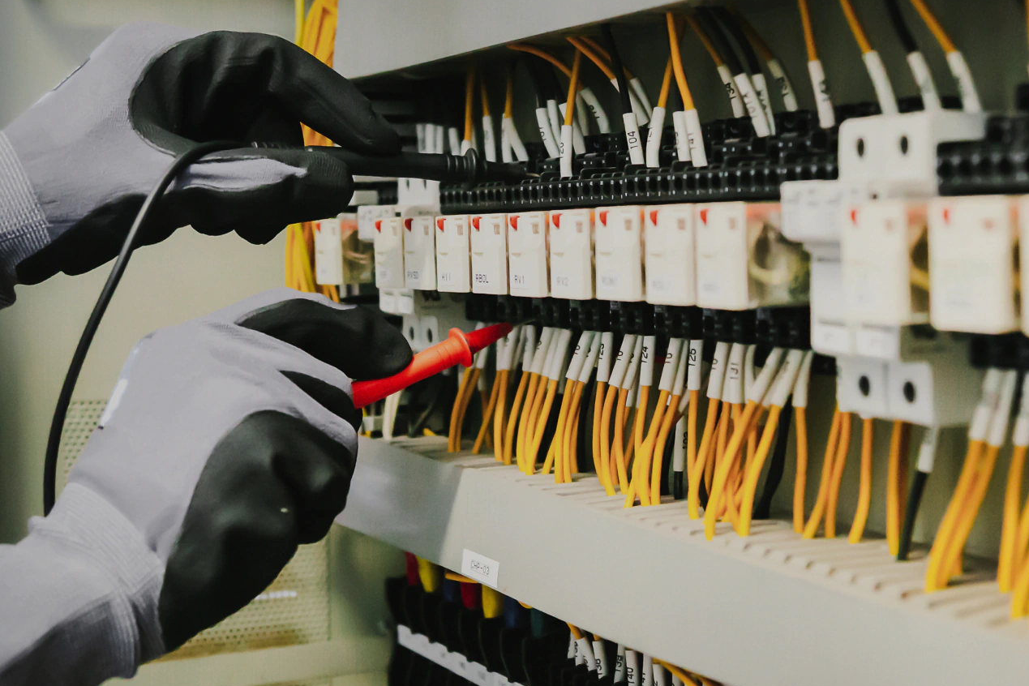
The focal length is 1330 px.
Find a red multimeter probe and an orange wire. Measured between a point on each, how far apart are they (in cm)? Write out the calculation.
Red multimeter probe: pixel (430, 362), depth: about 42.2 cm
Orange wire: pixel (678, 63), depth: about 38.4 cm
Offset across the image: about 11.6 cm
Depth offset = 42.2 - 38.4 = 3.8 cm
Distance = sqrt(offset across the image^2 + depth offset^2) = sqrt(11.6^2 + 3.8^2) = 12.2 cm
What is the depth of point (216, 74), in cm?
39.8
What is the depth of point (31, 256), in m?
0.381
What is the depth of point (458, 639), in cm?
54.8
